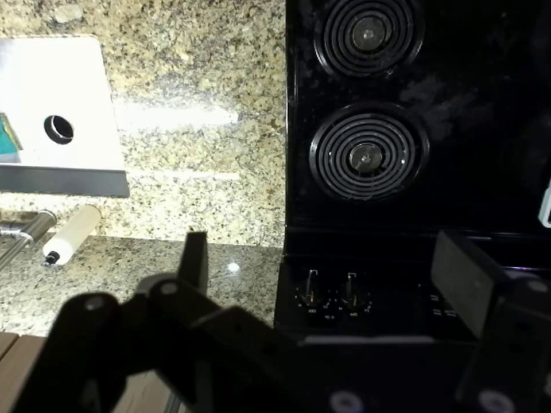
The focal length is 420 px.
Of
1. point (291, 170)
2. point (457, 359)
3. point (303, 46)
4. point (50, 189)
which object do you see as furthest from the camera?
point (50, 189)

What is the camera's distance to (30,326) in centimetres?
80.8

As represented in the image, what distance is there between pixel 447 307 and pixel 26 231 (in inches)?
36.97

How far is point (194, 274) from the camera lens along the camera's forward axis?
12.4 cm

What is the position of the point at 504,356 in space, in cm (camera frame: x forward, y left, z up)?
(8.6, -4.5, -2.9)

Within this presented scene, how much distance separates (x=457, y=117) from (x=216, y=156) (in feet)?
1.560

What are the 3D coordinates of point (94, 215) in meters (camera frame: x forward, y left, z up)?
(1.021, 0.451, -0.024)

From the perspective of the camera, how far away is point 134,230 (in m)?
1.040

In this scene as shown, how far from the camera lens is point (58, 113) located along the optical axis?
0.917 metres

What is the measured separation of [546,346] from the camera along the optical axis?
3.57 inches

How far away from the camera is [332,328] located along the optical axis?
29.34 inches

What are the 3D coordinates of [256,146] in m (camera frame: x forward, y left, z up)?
(0.888, 0.041, 0.127)

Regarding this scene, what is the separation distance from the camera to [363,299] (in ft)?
2.575

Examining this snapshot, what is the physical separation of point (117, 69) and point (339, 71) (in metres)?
0.442

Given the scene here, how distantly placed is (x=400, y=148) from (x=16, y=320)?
2.738ft

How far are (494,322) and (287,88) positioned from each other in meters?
0.728

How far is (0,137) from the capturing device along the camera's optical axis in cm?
97.7

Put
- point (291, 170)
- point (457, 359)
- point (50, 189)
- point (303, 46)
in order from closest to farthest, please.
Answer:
point (457, 359)
point (303, 46)
point (291, 170)
point (50, 189)

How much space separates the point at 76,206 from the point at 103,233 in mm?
101

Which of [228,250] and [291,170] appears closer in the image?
[291,170]

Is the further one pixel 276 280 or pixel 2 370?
pixel 276 280

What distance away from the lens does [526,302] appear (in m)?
0.114
